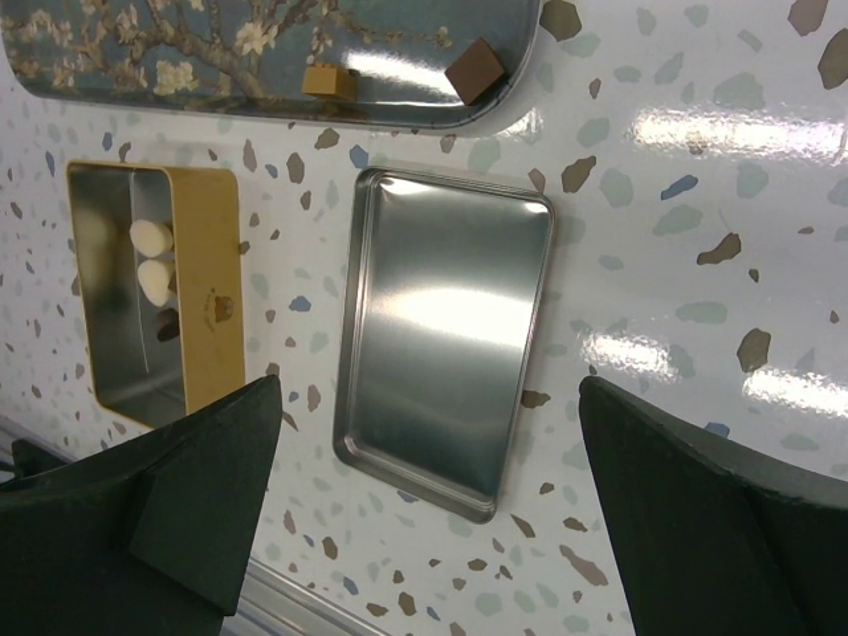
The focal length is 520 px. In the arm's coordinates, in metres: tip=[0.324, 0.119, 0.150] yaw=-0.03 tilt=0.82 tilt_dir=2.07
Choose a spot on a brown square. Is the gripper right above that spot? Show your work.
Brown square: at (478, 69)
Going straight down, the gripper lands at: (560, 314)
Offset right in the image ≈ -0.036 m
Offset up in the image ≈ 0.117 m
Image right, in the arm's axes = (cos(yaw), sin(yaw)) = (cos(-0.03), sin(-0.03)) = (1.000, -0.030)
Image up, in the arm's axes = (-sin(yaw), cos(yaw)) = (0.030, 1.000)
Move = offset right × image right + offset up × image up = -0.036 × (1.000, -0.030) + 0.117 × (0.030, 1.000) = (-0.032, 0.118) m
Target = tip + move = (0.324, 0.119) + (-0.032, 0.118) = (0.292, 0.237) m
Distance to move = √((-0.032)² + 0.118²) = 0.122 m
Lined up (within 0.02 m)? 0.122 ≥ 0.02, so no
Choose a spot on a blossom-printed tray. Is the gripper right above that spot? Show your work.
Blossom-printed tray: at (216, 56)
Going straight down, the gripper lands at: (560, 314)
Offset right in the image ≈ -0.227 m
Offset up in the image ≈ 0.152 m
Image right, in the arm's axes = (cos(yaw), sin(yaw)) = (cos(-0.03), sin(-0.03)) = (1.000, -0.030)
Image up, in the arm's axes = (-sin(yaw), cos(yaw)) = (0.030, 1.000)
Move = offset right × image right + offset up × image up = -0.227 × (1.000, -0.030) + 0.152 × (0.030, 1.000) = (-0.222, 0.159) m
Target = tip + move = (0.324, 0.119) + (-0.222, 0.159) = (0.102, 0.278) m
Distance to move = √((-0.222)² + 0.159²) = 0.273 m
Lined up (within 0.02 m)? 0.273 ≥ 0.02, so no
